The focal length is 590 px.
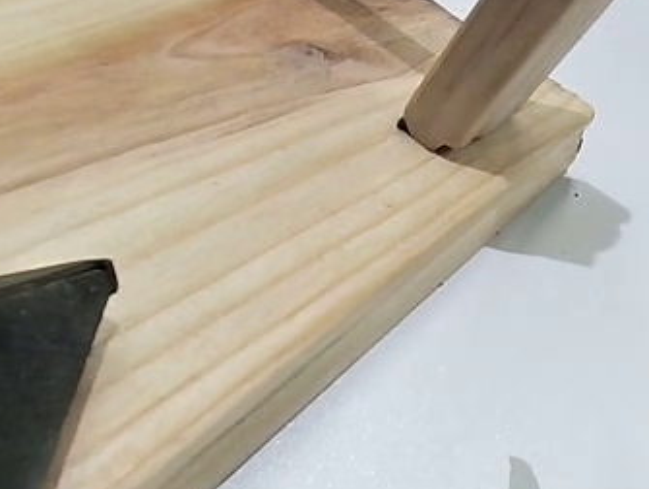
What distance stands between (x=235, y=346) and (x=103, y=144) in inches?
2.40

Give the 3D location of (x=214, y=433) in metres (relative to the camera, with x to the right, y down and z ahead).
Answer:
(-0.019, 0.033, 0.105)

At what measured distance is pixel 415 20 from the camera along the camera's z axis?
21.0 cm

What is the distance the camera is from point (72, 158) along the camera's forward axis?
0.453 ft

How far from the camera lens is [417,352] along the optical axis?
0.141 m

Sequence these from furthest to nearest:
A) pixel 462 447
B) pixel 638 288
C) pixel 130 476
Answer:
pixel 638 288 → pixel 462 447 → pixel 130 476

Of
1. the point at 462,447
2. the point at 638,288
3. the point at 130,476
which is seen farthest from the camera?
the point at 638,288

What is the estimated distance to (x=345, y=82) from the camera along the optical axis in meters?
0.177

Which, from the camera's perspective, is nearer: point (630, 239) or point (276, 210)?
point (276, 210)

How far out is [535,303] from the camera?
157 mm

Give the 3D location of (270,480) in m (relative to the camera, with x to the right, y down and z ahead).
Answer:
(-0.010, 0.045, 0.116)

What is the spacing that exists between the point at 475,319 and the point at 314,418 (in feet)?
0.168

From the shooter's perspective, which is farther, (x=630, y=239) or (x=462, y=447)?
(x=630, y=239)

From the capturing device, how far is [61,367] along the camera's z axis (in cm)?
8.6

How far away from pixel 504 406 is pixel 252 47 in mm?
125

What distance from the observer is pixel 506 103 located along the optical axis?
0.515ft

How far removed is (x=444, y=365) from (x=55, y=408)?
0.085m

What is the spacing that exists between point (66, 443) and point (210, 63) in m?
0.110

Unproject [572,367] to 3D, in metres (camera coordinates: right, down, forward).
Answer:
(0.063, 0.032, 0.144)

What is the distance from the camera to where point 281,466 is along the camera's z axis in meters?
0.118

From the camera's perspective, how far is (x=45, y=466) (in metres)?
0.084

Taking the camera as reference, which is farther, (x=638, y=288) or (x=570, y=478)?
(x=638, y=288)
